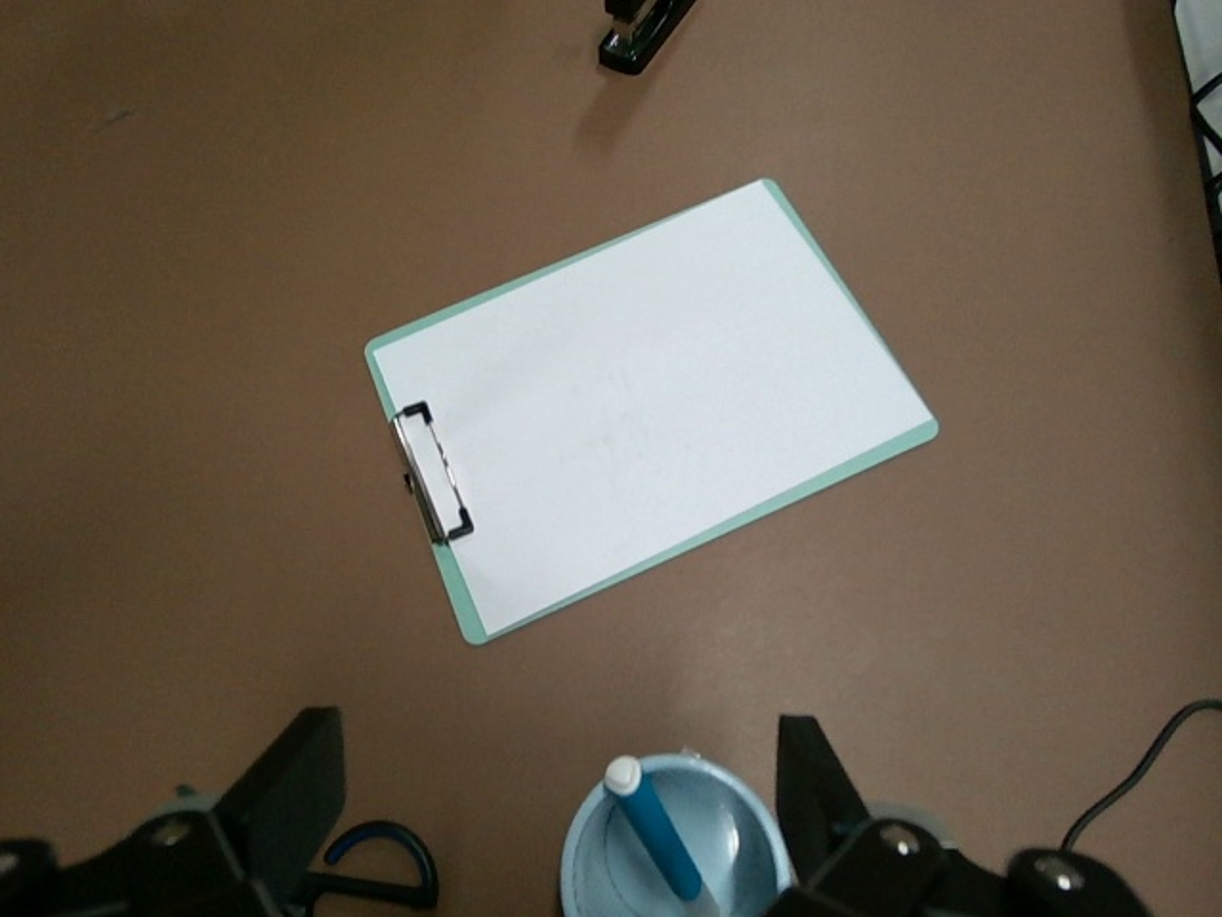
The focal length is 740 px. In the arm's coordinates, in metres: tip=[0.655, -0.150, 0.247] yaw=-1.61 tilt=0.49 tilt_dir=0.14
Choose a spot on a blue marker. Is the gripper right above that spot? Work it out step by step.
Blue marker: at (625, 782)
Spot straight below the gripper: (638, 740)
Offset right in the image ≈ 0.002 m
Offset up in the image ≈ -0.016 m
Image right, in the arm's axes = (cos(yaw), sin(yaw)) = (cos(-1.61), sin(-1.61)) = (-0.039, -0.999)
Image up, in the arm's axes = (-sin(yaw), cos(yaw)) = (0.999, -0.039)
Move = offset right × image right + offset up × image up = 0.002 × (-0.039, -0.999) + (-0.016) × (0.999, -0.039) = (-0.016, -0.001) m
Goal = tip + move = (0.655, -0.150) + (-0.016, -0.001) = (0.639, -0.151) m
Length of the move = √((-0.016)² + (-0.001)²) = 0.016 m
Lined up (within 0.02 m)? 0.016 < 0.02, so yes
